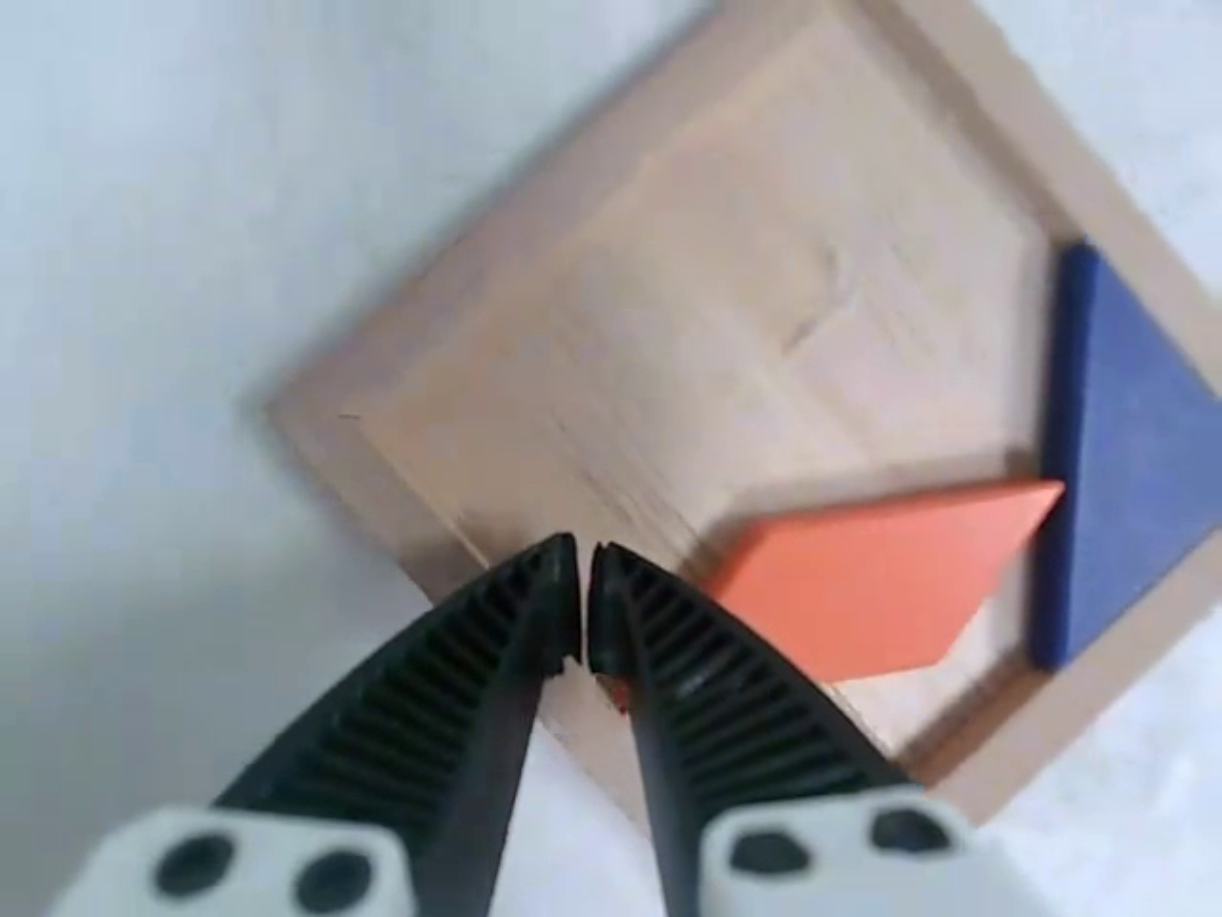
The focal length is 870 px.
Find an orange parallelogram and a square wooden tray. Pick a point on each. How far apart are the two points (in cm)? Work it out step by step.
Orange parallelogram: at (867, 574), depth ~ 14.2 cm
Square wooden tray: at (573, 327), depth ~ 14.2 cm
Gap in the image plane ~ 6.3 cm
Depth gap = 14.2 - 14.2 = 0.0 cm
Straight-line distance = sqrt(gap in the image plane**2 + depth gap**2) = sqrt(6.3**2 + 0.0**2) = 6.3 cm
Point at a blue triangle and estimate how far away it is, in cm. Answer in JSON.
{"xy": [1127, 478], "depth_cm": 14.1}
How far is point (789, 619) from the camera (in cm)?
14.1
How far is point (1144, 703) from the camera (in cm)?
14.6
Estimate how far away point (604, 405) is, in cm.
14.2
